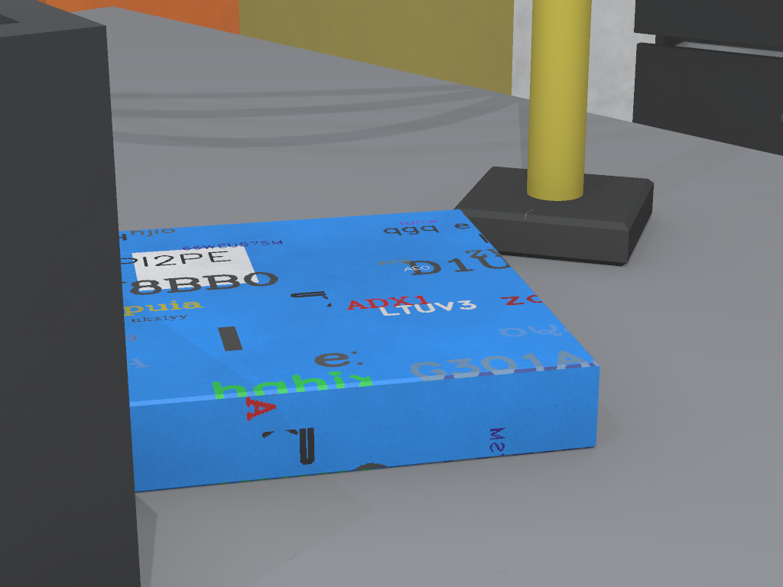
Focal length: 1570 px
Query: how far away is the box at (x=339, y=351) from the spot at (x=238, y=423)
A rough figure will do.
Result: 4cm.
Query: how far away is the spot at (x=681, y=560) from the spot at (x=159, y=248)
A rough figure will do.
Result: 19cm.
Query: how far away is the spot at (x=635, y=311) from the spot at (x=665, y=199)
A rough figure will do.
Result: 12cm.
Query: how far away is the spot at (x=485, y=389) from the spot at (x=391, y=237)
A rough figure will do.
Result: 11cm.
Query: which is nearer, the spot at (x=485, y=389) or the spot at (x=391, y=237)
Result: The spot at (x=485, y=389).
